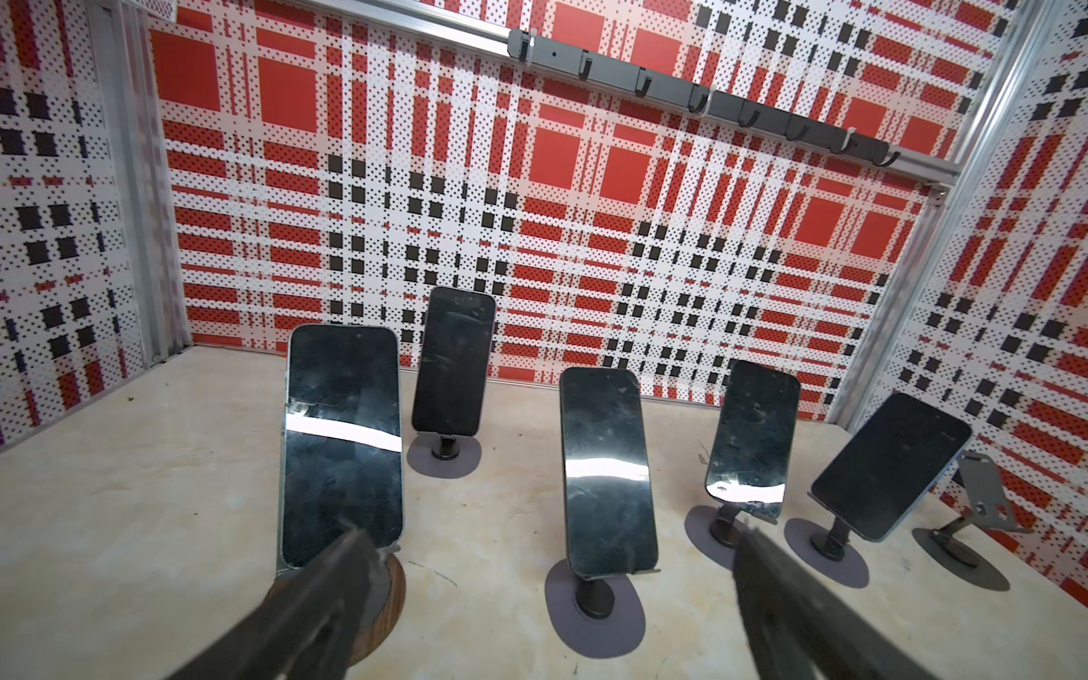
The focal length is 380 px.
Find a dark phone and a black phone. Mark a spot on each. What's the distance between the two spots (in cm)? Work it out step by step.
Dark phone: at (870, 487), depth ≈ 39.6 cm
Black phone: at (455, 355), depth ≈ 40.4 cm
Gap in the image plane ≈ 44.9 cm
Depth gap = 40.4 - 39.6 = 0.8 cm
Total distance = √(gap in the image plane² + depth gap²) = √(44.9² + 0.8²) = 44.9 cm
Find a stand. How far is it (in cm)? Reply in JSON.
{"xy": [829, 544], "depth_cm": 43.0}
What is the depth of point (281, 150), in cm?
52.6
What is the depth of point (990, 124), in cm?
60.9
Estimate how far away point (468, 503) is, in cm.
39.1
